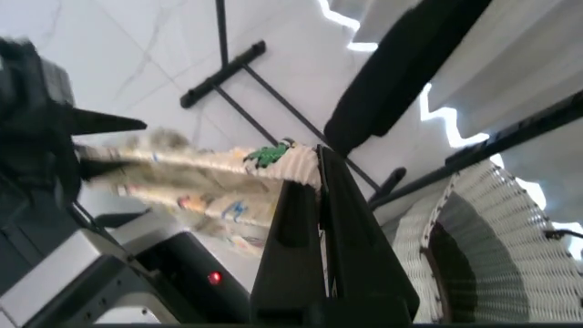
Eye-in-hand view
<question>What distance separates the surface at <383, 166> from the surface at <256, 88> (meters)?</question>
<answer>approximately 0.555 meters</answer>
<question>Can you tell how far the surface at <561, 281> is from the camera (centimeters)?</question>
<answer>approximately 60.5 centimeters</answer>
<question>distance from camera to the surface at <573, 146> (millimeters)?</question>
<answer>approximately 923 millimeters</answer>
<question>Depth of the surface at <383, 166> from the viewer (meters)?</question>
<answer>approximately 1.092 meters</answer>
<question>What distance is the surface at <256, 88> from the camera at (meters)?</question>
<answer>approximately 1.099 meters</answer>
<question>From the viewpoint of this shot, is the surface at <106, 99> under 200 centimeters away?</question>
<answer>yes</answer>
